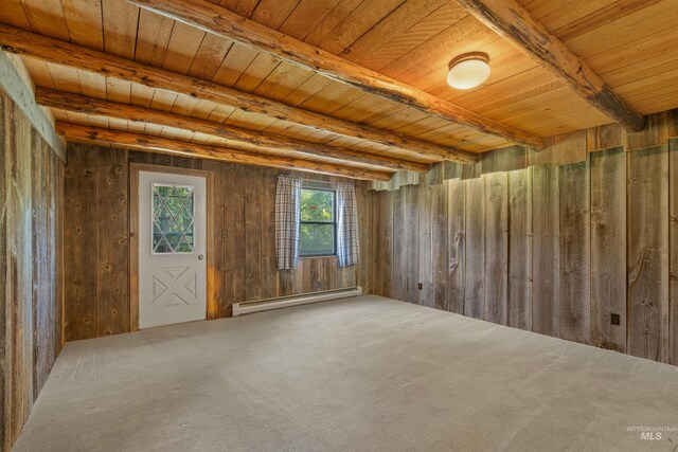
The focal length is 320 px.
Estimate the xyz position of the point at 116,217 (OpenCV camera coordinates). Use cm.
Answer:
(-269, -10, 383)

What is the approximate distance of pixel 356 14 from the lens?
5.28 feet

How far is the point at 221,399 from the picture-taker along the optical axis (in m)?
2.29

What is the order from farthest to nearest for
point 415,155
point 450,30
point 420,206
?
point 420,206, point 415,155, point 450,30

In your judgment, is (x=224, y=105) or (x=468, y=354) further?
(x=468, y=354)

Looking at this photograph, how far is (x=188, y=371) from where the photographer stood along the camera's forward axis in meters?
2.76

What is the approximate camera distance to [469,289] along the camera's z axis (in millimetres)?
4562

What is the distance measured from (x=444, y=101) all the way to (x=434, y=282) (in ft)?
10.3

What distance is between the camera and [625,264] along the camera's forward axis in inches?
125

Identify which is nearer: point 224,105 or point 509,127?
point 224,105

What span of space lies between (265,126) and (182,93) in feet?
3.55

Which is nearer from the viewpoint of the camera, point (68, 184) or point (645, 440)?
point (645, 440)

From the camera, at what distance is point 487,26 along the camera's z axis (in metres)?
1.61

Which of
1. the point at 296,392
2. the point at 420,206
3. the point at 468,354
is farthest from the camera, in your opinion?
the point at 420,206

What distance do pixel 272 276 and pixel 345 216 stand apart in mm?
1663

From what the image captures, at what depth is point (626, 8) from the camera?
1.56 m

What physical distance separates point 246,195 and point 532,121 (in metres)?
3.71

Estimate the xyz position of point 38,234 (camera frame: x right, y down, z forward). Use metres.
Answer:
(-2.28, 0.06, 2.41)

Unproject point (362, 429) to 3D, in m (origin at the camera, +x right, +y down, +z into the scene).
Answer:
(0.15, 1.25, 1.95)

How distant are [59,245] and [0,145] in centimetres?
206

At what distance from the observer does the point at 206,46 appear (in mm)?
1866

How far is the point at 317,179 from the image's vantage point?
17.8 feet

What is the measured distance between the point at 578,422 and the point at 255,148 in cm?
407
